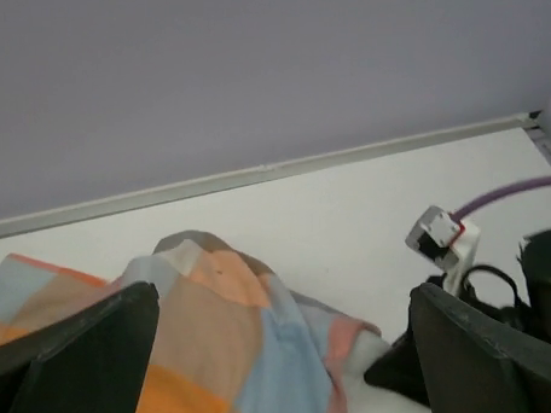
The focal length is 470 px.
Depth to the point at (505, 12), please. Give it in centimeters. Round it. Answer in a sentence.
From the viewpoint of this photo, the point at (505, 12) is 70 centimeters away.
Can you tell me which is farther away, the point at (294, 88) or the pillowcase @ (214, 387)? Answer in a sentence.
From the camera's viewpoint, the farther of the point at (294, 88) and the pillowcase @ (214, 387) is the point at (294, 88).
What's the camera's distance to the point at (493, 186)? Give it in centimeters. Round it. Answer in a sentence.
In this image, the depth of the point at (493, 186) is roughly 76 centimeters.
Ranking the point at (291, 409) and the point at (396, 152) by distance from the camera, which comes out farther? Answer in a sentence.
Between the point at (396, 152) and the point at (291, 409), the one that lies farther from the camera is the point at (396, 152).
